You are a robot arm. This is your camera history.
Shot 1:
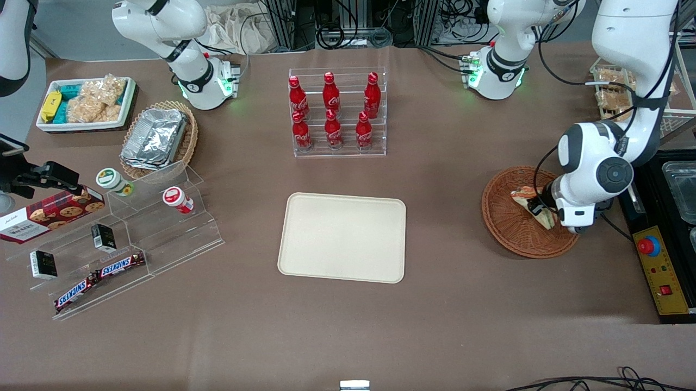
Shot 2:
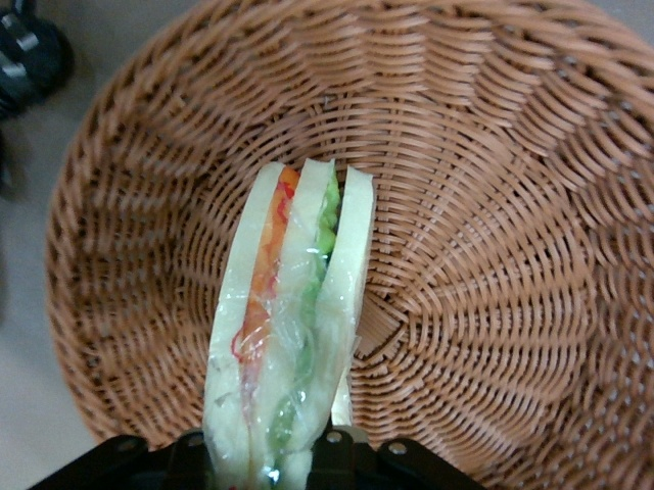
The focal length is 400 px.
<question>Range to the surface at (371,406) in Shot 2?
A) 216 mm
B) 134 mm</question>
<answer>A</answer>
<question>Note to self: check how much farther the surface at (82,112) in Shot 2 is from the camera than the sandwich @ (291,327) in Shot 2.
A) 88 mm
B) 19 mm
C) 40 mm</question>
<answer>A</answer>
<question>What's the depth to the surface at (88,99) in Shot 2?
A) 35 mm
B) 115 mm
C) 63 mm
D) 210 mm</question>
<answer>D</answer>
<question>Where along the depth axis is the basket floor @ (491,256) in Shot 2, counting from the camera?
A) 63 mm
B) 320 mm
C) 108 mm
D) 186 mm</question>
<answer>D</answer>
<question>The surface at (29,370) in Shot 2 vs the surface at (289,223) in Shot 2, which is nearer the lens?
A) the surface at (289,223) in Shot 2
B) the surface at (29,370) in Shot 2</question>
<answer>A</answer>
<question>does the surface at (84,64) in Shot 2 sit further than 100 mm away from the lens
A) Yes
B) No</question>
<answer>A</answer>
